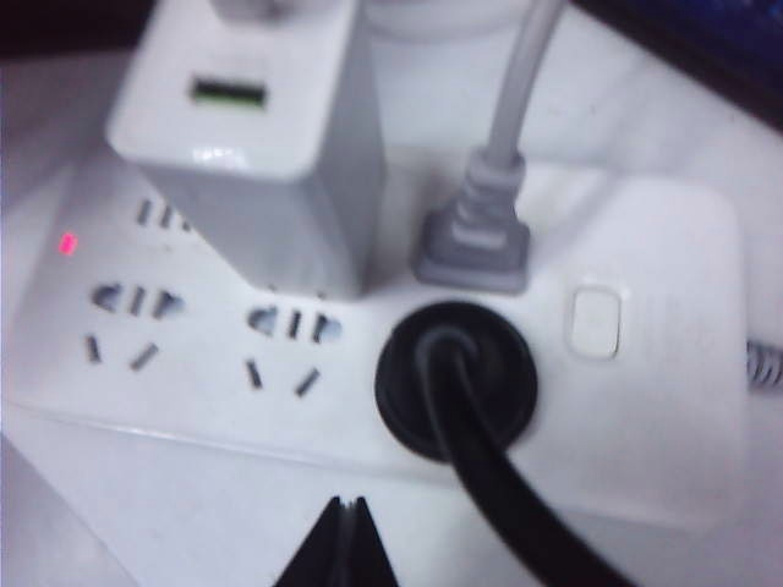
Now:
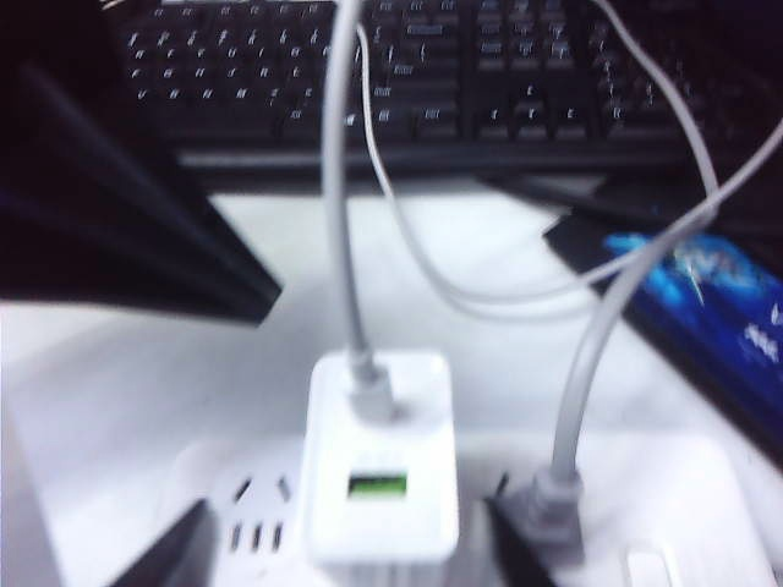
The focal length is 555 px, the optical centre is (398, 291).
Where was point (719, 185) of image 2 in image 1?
out of view
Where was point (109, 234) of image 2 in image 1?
moved
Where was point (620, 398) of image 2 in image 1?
[573, 91]
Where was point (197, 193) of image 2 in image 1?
moved
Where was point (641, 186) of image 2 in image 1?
out of view
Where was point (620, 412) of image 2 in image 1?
[576, 107]
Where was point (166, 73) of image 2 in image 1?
out of view
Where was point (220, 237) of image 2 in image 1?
moved
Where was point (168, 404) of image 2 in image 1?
[46, 234]
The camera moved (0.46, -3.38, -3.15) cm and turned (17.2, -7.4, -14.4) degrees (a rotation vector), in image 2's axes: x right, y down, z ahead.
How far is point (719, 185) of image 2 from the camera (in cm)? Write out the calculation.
Same point in image 1: out of view, so can't triangulate
Depth by eye ≈ 26.6 cm
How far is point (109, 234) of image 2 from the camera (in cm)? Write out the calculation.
Same point in image 1: it moved, so can't triangulate
Depth by eye ≈ 11.4 cm
